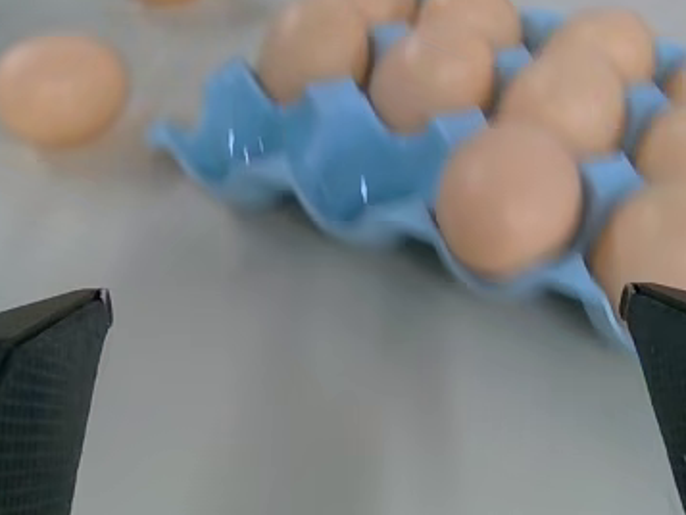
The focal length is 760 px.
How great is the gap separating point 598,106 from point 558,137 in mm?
16

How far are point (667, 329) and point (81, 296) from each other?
2.80 inches

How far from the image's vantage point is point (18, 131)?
10.54 inches

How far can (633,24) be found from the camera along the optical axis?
265mm

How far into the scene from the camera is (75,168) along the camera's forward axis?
278mm

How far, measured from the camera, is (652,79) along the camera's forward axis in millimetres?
274

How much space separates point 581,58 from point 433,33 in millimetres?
50

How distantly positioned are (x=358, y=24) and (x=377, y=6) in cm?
2.3

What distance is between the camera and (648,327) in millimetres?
97

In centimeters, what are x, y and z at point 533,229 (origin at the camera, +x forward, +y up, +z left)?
(20.3, 0.7, -5.1)

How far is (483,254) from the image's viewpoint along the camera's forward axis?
8.12 inches

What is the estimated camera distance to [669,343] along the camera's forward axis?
9.1cm

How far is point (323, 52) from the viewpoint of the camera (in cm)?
26.8

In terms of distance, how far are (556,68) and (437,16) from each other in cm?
5.6

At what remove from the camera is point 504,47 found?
0.911ft

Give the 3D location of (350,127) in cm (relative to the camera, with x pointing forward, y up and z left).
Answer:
(25.3, 4.3, -0.2)

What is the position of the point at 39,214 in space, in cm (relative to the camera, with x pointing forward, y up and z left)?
(26.0, 1.5, 10.5)

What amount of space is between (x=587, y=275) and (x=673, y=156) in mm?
59
